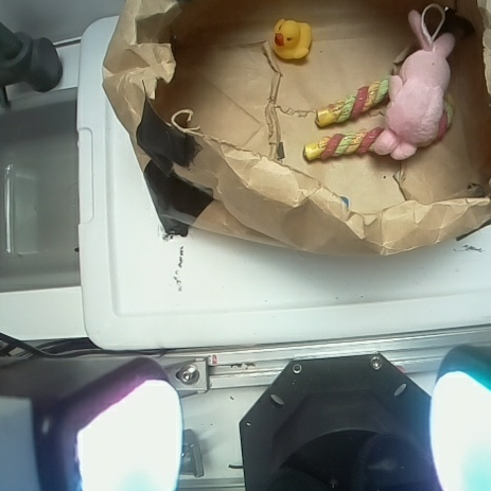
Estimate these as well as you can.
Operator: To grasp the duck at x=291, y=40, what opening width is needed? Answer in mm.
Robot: About 32mm.
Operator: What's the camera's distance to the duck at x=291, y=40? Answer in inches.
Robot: About 11.4in.
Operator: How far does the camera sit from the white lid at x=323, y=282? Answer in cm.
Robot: About 28.8cm.
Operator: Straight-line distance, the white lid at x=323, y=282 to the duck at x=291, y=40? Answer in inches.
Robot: About 8.1in.
